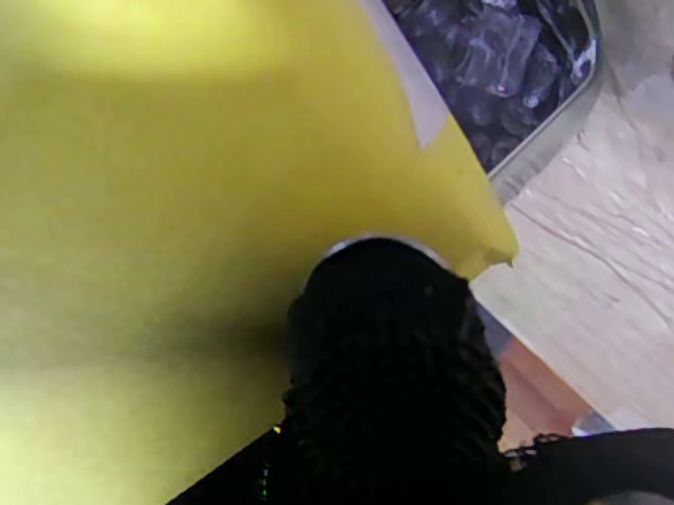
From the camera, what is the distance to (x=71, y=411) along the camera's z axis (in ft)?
0.323

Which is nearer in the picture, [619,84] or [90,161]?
[90,161]

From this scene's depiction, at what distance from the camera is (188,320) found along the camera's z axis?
94mm

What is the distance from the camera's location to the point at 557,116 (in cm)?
18.8

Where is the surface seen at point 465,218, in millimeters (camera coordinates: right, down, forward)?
(18, -4, 101)

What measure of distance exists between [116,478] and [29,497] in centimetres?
1.4

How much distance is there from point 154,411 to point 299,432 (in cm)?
3.6

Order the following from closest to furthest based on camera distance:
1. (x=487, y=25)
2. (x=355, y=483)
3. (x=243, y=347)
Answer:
1. (x=355, y=483)
2. (x=243, y=347)
3. (x=487, y=25)

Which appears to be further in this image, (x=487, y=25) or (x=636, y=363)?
(x=636, y=363)

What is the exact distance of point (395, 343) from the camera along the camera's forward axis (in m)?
0.074

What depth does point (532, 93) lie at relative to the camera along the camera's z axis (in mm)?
182

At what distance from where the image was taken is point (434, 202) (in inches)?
3.81

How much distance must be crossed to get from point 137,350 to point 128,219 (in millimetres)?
20

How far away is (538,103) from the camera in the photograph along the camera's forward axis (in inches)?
7.22

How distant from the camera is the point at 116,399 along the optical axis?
0.099 metres

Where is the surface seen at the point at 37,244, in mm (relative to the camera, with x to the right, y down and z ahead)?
(-35, -1, 83)

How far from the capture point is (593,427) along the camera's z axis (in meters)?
0.602

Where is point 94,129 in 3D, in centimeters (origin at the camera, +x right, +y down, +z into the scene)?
(-2.6, -1.3, 7.8)

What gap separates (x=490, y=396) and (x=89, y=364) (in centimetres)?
5.3

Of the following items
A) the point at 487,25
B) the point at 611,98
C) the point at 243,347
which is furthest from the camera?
the point at 611,98

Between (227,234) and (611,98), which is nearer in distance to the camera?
(227,234)

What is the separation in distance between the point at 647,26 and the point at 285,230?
13.3cm
